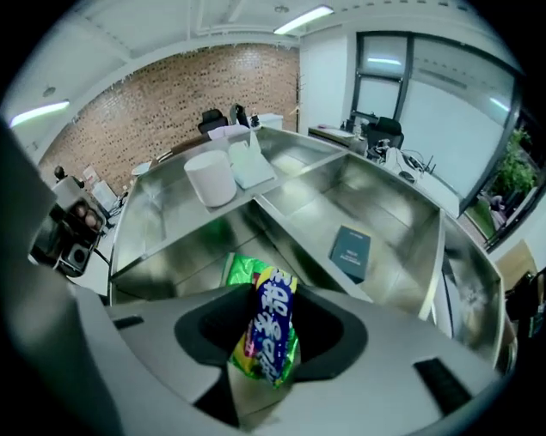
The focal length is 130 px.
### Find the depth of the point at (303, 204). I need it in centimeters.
~25.4 centimeters.

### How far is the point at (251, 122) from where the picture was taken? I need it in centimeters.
~214.3 centimeters.

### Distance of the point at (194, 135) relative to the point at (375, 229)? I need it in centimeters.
~357.7 centimeters.

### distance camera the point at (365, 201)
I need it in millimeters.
~247 millimeters.

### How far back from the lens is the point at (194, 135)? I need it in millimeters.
~2440 millimeters.

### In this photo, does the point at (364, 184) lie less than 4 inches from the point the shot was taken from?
No.

